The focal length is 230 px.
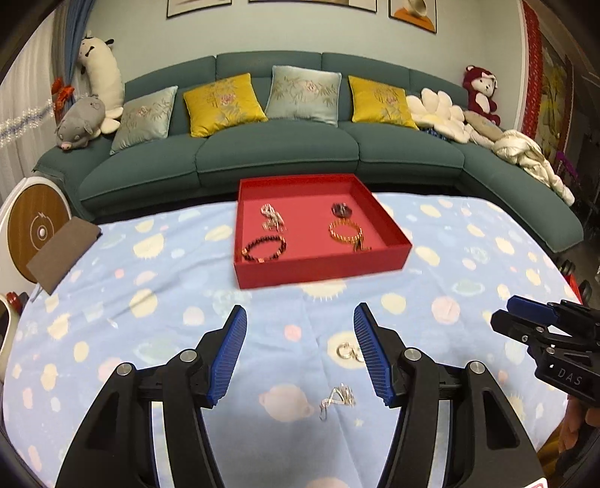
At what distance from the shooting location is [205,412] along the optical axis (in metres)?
0.175

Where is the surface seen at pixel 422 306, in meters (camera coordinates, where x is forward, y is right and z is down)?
(0.277, 0.163, 0.073)

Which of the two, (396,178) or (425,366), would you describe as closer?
(425,366)

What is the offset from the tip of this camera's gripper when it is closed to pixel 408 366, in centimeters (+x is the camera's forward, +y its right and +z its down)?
(-6.2, 3.8, 0.5)

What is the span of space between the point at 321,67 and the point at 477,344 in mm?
1694

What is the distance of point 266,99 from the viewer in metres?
1.156

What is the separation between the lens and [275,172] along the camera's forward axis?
92.2 centimetres

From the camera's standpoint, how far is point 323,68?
3.961 ft

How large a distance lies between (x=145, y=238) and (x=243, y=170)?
0.603m

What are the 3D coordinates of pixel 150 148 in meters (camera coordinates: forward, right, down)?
(0.898, -0.751, -0.518)

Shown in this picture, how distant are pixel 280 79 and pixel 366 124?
1.889 ft

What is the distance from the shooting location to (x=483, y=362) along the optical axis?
0.204 metres

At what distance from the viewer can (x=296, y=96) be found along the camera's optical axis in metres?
1.091

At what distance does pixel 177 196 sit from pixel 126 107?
881 millimetres

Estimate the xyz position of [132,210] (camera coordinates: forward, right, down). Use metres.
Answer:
(1.012, -0.926, -0.229)

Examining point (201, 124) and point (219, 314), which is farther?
point (201, 124)

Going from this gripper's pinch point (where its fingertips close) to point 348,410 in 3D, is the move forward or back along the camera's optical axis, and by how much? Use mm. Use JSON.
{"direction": "forward", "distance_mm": 55}

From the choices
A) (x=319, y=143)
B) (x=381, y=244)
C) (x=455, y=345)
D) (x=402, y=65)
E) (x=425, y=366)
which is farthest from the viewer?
(x=402, y=65)

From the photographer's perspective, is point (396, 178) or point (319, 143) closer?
point (319, 143)

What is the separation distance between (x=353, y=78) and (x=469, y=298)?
1.523m

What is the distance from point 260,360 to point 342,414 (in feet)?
0.336

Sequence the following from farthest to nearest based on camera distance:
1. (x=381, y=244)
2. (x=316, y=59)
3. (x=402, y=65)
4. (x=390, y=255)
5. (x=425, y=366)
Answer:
(x=402, y=65), (x=316, y=59), (x=381, y=244), (x=390, y=255), (x=425, y=366)

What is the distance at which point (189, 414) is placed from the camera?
0.047m

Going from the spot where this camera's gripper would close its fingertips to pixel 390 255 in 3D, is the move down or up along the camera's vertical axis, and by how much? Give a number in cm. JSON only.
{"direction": "up", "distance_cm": 3.1}

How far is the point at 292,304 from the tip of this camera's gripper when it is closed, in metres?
0.154

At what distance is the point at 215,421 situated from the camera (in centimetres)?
17.0

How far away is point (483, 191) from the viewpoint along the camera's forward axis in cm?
90.8
